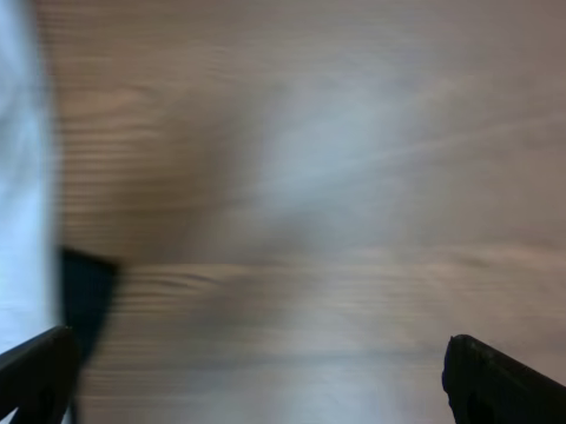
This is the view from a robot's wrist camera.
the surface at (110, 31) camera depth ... 10.1 inches.
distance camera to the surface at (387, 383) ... 11.3 inches.
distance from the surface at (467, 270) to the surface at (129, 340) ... 9.9 inches.
